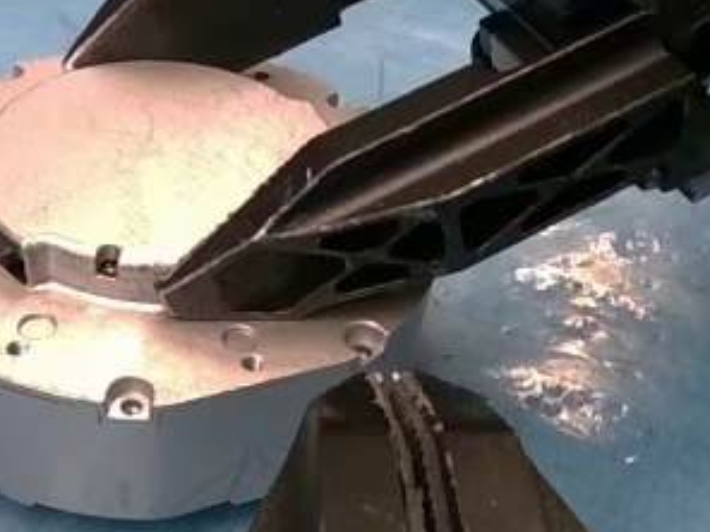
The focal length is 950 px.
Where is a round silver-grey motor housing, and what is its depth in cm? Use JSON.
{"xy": [27, 207], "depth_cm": 13.0}
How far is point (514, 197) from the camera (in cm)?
12.3
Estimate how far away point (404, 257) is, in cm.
12.2
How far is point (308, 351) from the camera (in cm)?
12.7
